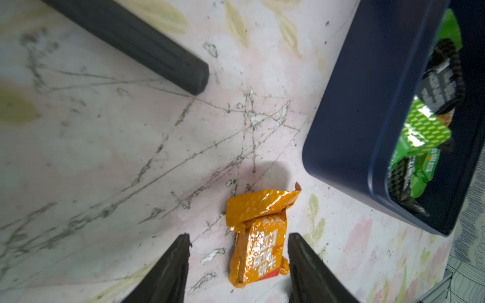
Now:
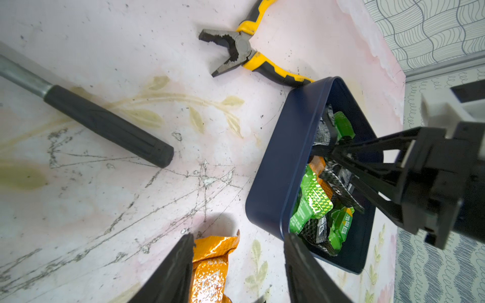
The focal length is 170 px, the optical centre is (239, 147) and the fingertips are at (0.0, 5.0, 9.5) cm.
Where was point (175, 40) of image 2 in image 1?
out of view
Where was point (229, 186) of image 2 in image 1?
[282, 127]
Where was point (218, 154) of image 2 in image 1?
[268, 80]
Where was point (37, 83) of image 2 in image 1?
out of view
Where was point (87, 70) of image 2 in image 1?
out of view
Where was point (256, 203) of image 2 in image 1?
[318, 149]
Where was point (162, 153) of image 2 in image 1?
[193, 71]
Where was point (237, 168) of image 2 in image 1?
[293, 102]
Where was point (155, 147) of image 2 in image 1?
[182, 60]
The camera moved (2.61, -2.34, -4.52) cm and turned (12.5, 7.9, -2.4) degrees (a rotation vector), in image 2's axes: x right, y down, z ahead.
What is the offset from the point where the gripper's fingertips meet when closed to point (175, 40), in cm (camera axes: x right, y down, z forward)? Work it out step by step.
Match in image 1: out of view, so can't triangulate
Estimated depth ≈ 15.3 cm
Right of the camera ≈ -5.7 cm
Down from the camera ≈ -9.0 cm
From the fingertips = (right, down, depth) − fingertips = (-5.7, -9.0, 15.3) − (0.0, 5.0, 9.5) = (-5.7, -14.0, 5.8) cm
Between the fingers? no
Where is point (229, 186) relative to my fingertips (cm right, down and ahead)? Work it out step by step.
Match in image 1: (282, 127)
Lens distortion: small
With the camera's turn undone = (282, 127) rotated by (-12.5, -7.9, 2.4) degrees = (258, 166)
Disparity in x = 258 − 229 = 29 px
Pixels from centre = 258 − 239 = 19 px
Depth = (focal length × move right − pixels from centre × move ahead) / disparity = (170 × 2.61 − 19 × (-4.52)) / 29 = (443.7 − (-85.88)) / 29 = 529.58 / 29 = 18.3 cm
Right of the camera ≈ -1.1 cm
Down from the camera ≈ 4.0 cm
From the fingertips = (right, down, depth) − fingertips = (-1.1, 4.0, 18.3) − (0.0, 5.0, 9.5) = (-1.1, -1.0, 8.8) cm
Between the fingers? no
